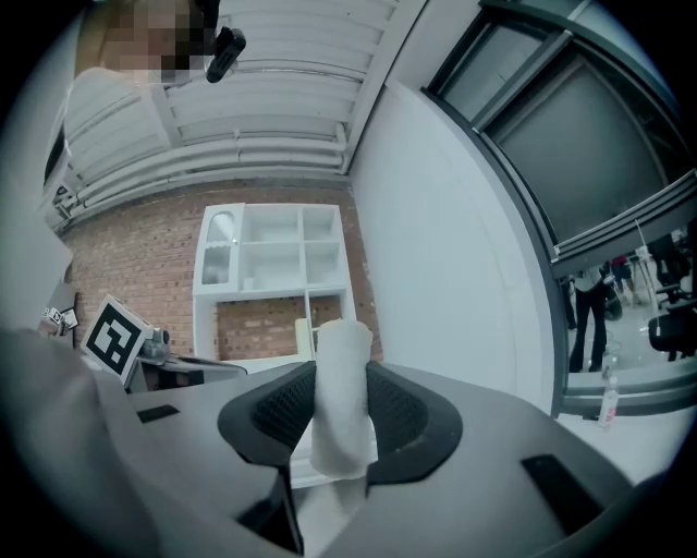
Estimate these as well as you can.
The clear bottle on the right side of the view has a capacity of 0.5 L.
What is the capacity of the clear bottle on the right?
0.5 L
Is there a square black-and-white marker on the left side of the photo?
Yes, there is.
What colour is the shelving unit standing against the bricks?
The shelving unit is white.
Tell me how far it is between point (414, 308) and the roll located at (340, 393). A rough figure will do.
96 cm
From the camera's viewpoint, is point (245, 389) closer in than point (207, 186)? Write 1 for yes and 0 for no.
1
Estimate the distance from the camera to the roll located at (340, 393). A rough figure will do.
9 cm
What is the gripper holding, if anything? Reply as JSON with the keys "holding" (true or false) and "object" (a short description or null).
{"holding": true, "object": "white roll-shaped object"}
